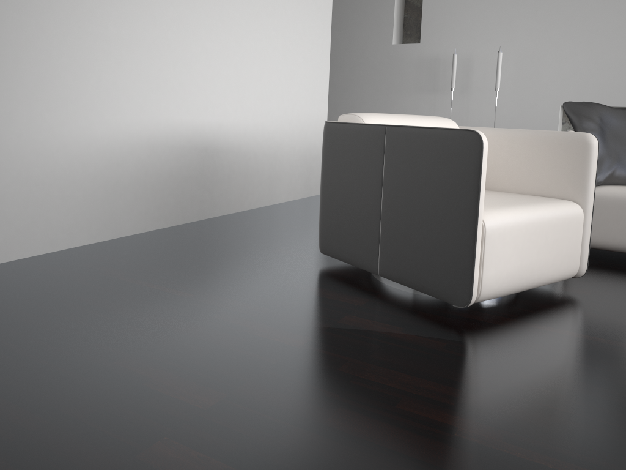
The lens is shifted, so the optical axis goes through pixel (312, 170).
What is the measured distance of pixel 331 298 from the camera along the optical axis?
6.65 ft

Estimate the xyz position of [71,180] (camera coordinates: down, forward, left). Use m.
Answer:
(0.05, 2.57, 1.15)

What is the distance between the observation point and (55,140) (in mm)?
2480

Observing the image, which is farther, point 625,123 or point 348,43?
point 348,43

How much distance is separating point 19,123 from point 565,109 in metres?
2.72

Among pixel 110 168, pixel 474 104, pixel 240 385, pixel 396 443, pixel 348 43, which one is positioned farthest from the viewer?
pixel 348 43

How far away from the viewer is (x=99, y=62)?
2647 mm

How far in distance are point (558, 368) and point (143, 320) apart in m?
1.27

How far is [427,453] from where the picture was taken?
1.11 m

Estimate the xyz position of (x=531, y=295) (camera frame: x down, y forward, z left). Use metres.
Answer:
(0.50, 2.16, -0.88)

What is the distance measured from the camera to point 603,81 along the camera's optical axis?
4852 millimetres

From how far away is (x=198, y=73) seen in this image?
3.25 meters

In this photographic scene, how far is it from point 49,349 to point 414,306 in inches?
47.8

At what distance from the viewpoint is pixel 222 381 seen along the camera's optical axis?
1373mm

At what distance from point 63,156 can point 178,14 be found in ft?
3.50

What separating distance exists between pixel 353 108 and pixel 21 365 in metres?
5.01

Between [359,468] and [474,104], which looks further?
[474,104]

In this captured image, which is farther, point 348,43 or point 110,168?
point 348,43

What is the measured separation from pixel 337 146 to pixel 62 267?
128cm

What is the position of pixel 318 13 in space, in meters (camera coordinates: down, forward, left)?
(-1.29, 4.42, -0.05)

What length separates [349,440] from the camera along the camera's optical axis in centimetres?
115

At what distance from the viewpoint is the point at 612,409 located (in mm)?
1314

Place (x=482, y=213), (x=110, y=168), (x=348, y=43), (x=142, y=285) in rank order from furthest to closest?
(x=348, y=43), (x=110, y=168), (x=142, y=285), (x=482, y=213)
